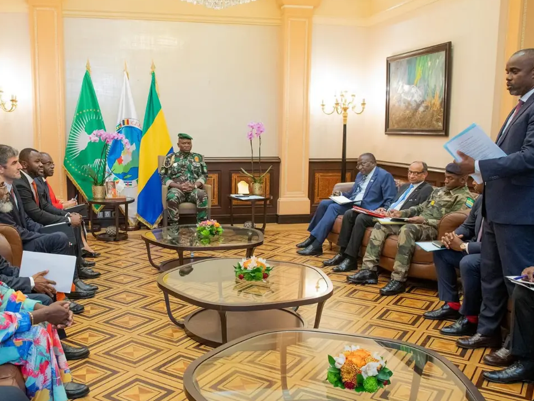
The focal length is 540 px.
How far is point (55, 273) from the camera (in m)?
3.109
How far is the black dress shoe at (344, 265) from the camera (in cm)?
546.1
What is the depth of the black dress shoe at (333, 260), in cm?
569.5
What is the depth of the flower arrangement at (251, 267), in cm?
368.0
